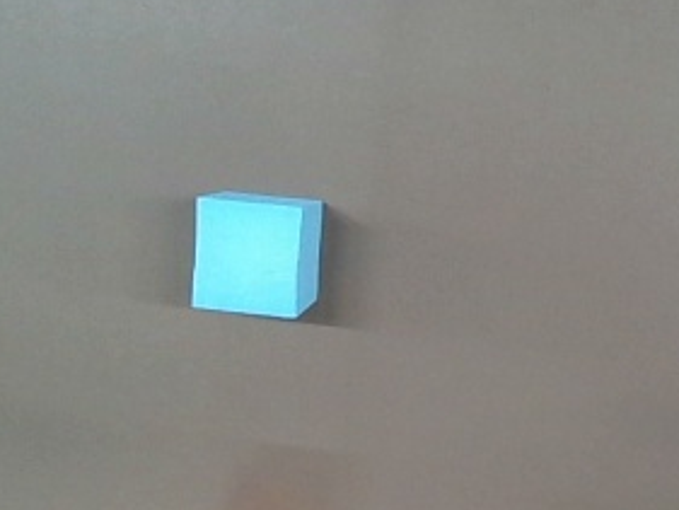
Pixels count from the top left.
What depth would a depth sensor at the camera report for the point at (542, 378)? 22.6 inches
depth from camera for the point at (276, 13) 22.7 inches
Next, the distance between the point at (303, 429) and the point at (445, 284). 5.2 inches
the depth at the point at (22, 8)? 23.7 inches
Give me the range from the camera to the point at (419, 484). 23.5 inches
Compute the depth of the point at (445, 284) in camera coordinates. 22.8 inches
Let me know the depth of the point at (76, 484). 25.0 inches
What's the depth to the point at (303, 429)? 23.8 inches
